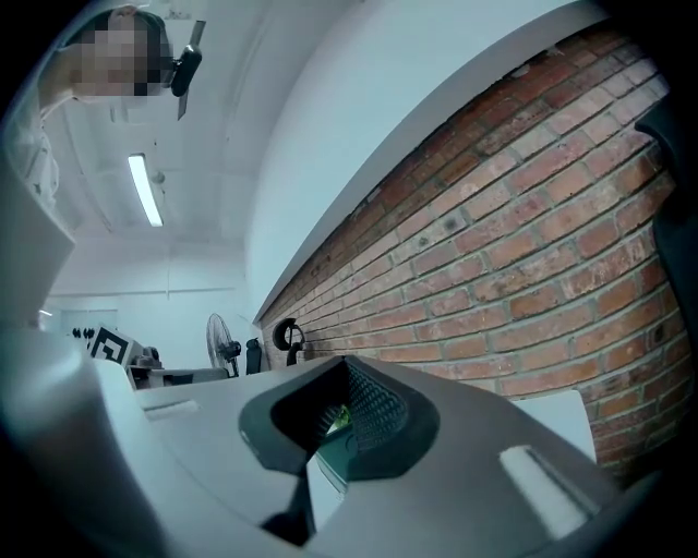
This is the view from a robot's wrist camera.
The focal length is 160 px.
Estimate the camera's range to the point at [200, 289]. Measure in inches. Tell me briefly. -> The depth of the point at [200, 289] is 87.0 inches.
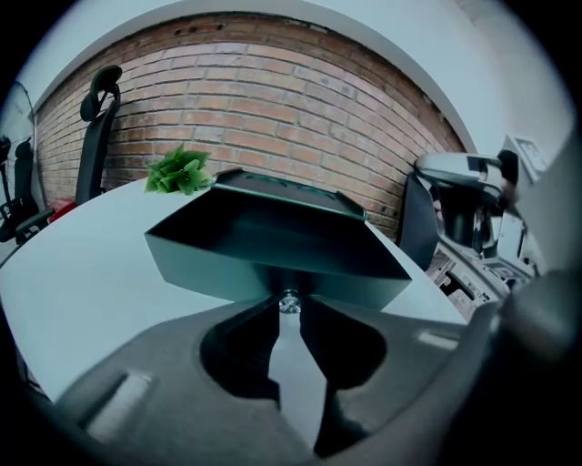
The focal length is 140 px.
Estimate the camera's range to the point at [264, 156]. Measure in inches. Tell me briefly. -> The depth of the point at [264, 156] is 17.7 inches.
